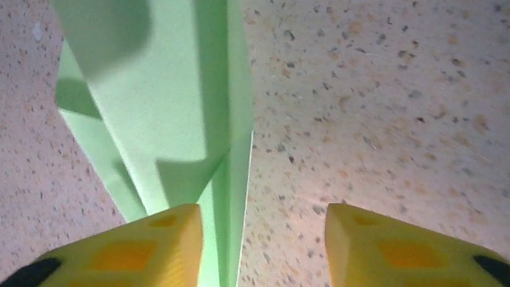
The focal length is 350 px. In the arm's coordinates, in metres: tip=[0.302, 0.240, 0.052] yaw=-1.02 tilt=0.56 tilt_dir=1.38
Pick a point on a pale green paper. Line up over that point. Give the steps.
Pale green paper: at (183, 135)
Where the gripper would land: (309, 175)
Offset right in the image ≈ -0.037 m
Offset up in the image ≈ 0.017 m
Image right, in the arm's axes = (cos(yaw), sin(yaw)) = (cos(-1.02), sin(-1.02)) = (0.523, -0.852)
Image up, in the arm's axes = (-sin(yaw), cos(yaw)) = (0.852, 0.523)
Move = offset right * image right + offset up * image up = -0.037 * (0.523, -0.852) + 0.017 * (0.852, 0.523) = (-0.005, 0.040) m
Target = tip + move = (0.302, 0.240) + (-0.005, 0.040) = (0.297, 0.280) m
Distance to move = sqrt((-0.005)^2 + 0.040^2) = 0.040 m
Lined up before moving (within 0.02 m)? 0.040 >= 0.02, so no
